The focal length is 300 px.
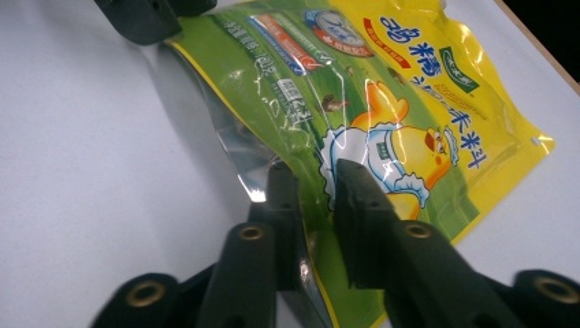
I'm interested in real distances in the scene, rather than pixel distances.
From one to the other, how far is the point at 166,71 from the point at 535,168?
22.3 cm

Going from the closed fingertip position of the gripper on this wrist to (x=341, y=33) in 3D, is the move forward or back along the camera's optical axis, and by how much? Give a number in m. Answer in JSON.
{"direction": "forward", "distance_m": 0.019}

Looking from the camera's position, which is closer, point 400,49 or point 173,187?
point 173,187

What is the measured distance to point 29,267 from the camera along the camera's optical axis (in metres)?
0.081

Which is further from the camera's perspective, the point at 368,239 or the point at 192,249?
the point at 192,249

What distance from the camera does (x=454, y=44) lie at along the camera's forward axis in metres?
0.194

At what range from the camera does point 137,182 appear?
0.100m

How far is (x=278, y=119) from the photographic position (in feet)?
0.297

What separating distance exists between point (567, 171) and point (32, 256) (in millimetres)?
287

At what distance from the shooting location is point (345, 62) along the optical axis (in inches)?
4.37

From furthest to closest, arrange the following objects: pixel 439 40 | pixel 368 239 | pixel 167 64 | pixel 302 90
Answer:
pixel 439 40, pixel 167 64, pixel 302 90, pixel 368 239

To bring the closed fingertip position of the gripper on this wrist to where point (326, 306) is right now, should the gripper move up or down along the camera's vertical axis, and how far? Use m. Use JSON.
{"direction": "down", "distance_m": 0.033}

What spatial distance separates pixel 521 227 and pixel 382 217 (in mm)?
139

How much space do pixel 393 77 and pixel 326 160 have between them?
0.181 feet

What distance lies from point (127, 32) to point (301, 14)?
71 mm

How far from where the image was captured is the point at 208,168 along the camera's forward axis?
11.2 centimetres

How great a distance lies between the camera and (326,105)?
9.6 cm

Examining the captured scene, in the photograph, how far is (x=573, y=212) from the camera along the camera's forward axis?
182 mm

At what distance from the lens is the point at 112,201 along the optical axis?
3.75 inches

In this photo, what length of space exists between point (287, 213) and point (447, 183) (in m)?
0.072

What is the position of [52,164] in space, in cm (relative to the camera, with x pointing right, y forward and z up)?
(-7.5, 9.4, 0.0)

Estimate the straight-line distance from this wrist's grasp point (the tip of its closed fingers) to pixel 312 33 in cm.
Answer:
6.0

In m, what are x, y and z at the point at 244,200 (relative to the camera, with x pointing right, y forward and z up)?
(-0.016, 0.104, -0.013)

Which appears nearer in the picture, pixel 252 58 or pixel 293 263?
pixel 293 263

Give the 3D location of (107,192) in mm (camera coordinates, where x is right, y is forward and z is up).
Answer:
(-59, 96, -9)

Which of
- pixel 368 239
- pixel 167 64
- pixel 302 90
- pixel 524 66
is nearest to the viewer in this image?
pixel 368 239

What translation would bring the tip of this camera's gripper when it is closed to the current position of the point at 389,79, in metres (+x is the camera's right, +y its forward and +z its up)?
(0.030, 0.004, 0.039)
